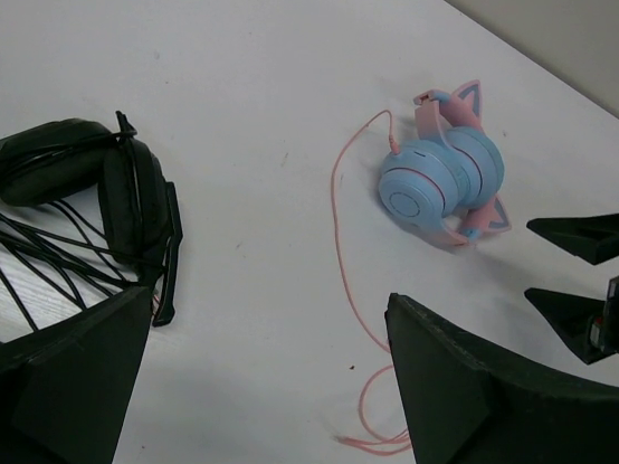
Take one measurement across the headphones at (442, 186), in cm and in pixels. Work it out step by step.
Actual size ≈ 16.0 cm
Edge pixels: (420, 95), (457, 244)
Size in the image = √((457 − 420)² + (244 − 95)²) = 154 px
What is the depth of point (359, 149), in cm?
47.4
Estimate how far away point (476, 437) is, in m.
0.080
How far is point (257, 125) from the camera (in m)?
0.434
